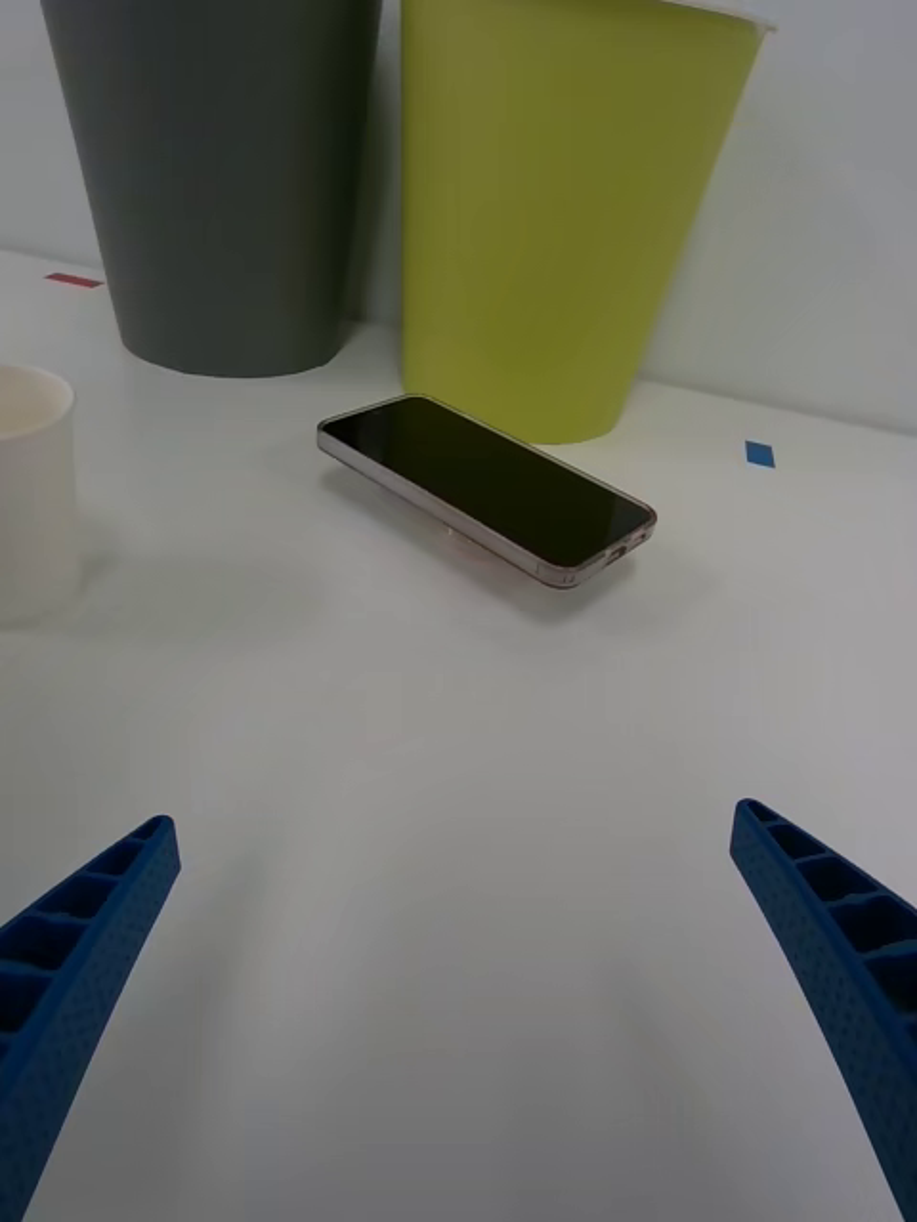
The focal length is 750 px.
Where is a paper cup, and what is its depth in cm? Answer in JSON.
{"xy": [39, 554], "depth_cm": 29.0}
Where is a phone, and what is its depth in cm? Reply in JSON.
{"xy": [554, 524], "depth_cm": 33.1}
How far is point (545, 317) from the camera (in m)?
0.431
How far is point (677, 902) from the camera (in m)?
0.234
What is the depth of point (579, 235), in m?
0.400
